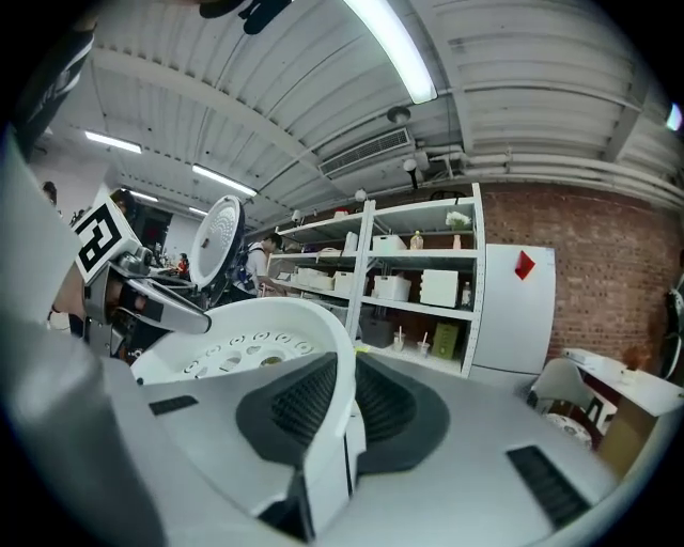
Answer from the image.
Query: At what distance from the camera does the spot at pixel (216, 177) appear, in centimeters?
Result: 192 cm
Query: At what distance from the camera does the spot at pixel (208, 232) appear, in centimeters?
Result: 39 cm
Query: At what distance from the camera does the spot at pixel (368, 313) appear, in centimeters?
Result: 175 cm
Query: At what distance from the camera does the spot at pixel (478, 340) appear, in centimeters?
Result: 83 cm
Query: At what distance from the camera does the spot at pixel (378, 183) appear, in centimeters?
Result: 197 cm
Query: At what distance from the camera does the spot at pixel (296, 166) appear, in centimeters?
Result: 222 cm
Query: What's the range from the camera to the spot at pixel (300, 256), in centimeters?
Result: 207 cm
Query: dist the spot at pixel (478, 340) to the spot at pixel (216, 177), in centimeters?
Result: 368 cm
